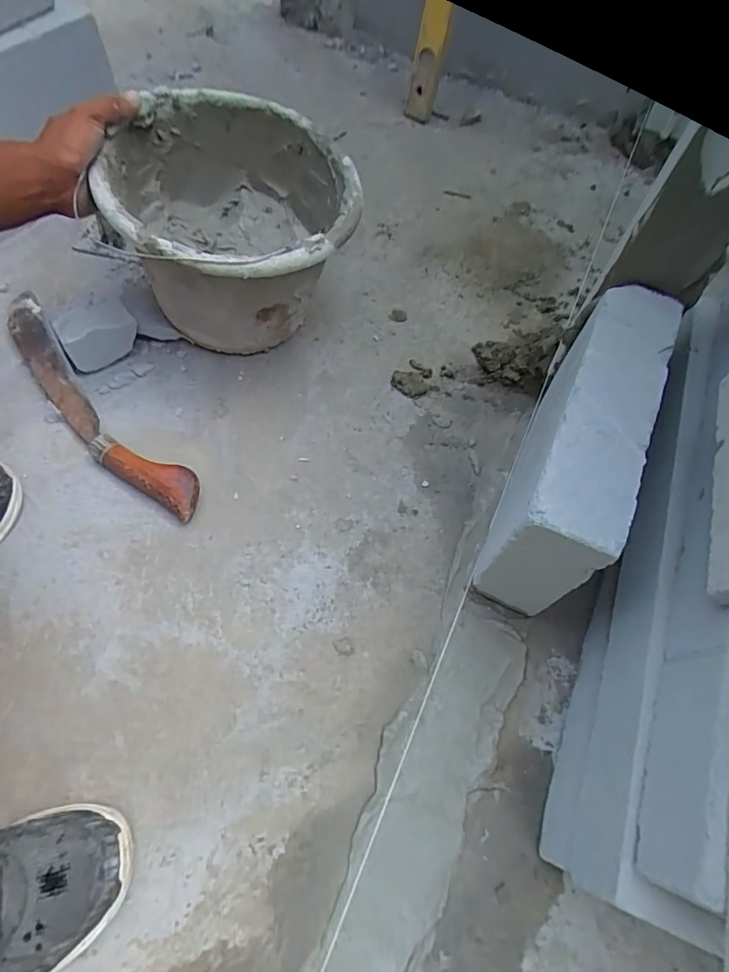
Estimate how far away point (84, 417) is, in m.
0.598
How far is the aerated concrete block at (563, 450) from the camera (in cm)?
52.8
